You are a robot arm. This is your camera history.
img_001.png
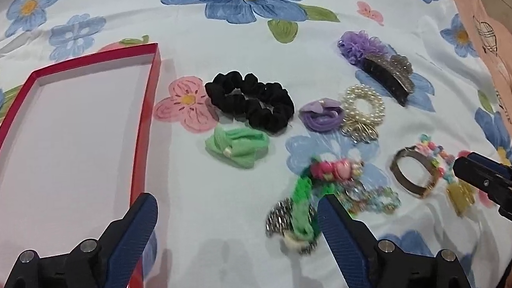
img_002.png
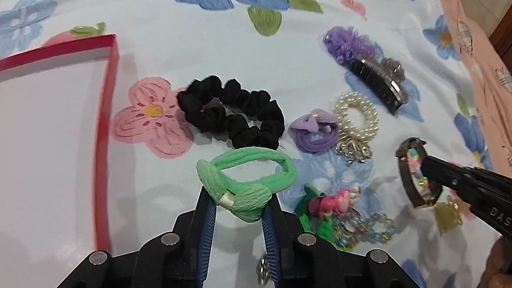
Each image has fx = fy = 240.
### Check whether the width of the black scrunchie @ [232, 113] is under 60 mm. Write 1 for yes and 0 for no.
1

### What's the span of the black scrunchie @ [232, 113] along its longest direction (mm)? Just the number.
92

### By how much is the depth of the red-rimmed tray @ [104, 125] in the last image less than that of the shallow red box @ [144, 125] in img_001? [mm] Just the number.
49

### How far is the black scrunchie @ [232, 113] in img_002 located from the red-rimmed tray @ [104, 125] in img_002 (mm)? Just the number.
106

